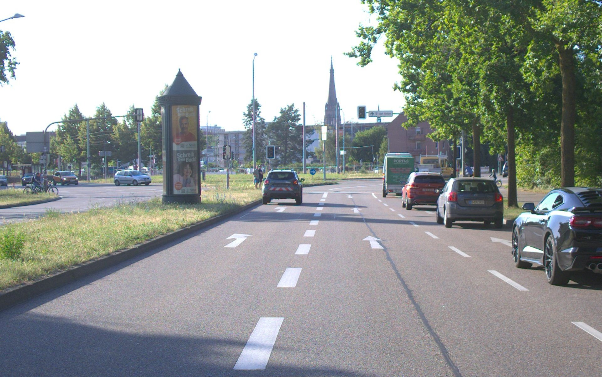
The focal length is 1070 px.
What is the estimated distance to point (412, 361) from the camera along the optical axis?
878 centimetres

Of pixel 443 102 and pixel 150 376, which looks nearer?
pixel 150 376

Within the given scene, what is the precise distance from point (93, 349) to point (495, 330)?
13.1 feet

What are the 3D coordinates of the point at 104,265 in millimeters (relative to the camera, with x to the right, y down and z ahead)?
(-2953, 1219, 16318)

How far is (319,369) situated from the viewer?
847 centimetres

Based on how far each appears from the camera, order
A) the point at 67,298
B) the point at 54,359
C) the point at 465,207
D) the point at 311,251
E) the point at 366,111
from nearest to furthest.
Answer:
the point at 54,359 < the point at 67,298 < the point at 311,251 < the point at 465,207 < the point at 366,111

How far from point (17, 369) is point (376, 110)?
6968 cm

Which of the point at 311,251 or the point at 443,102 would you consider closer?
the point at 311,251

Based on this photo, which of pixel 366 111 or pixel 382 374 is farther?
pixel 366 111

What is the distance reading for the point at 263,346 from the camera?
9.52 meters

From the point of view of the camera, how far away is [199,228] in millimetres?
26973

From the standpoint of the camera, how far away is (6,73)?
5428 cm

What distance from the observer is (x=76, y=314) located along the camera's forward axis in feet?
38.5

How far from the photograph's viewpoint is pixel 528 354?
923 cm

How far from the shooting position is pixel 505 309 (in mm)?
12315

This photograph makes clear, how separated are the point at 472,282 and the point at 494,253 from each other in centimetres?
612

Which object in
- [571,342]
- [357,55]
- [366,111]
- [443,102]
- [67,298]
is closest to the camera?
[571,342]

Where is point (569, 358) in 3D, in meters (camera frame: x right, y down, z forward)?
(2.27, 1.45, 9.01)

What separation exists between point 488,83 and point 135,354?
111 feet

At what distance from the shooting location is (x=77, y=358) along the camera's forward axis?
350 inches

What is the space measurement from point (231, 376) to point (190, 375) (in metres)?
0.32

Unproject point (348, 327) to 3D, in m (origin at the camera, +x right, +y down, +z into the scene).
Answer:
(0.49, 1.42, 10.81)

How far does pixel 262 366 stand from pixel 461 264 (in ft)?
33.7
